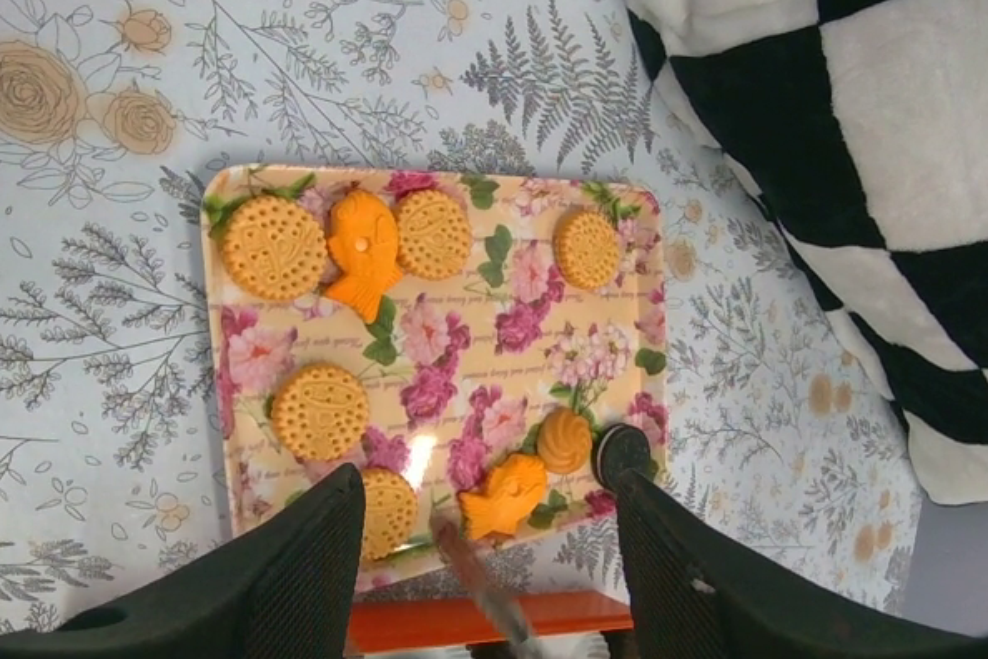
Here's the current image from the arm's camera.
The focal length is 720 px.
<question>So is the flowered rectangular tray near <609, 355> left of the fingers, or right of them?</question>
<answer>Right.</answer>
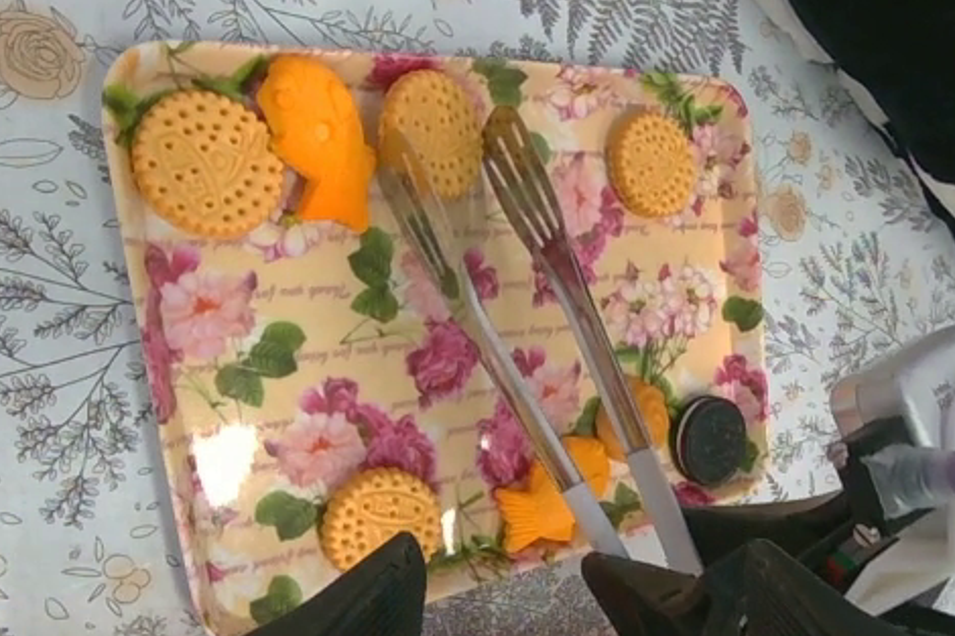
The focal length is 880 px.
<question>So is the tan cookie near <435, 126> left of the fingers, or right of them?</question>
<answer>Left.</answer>
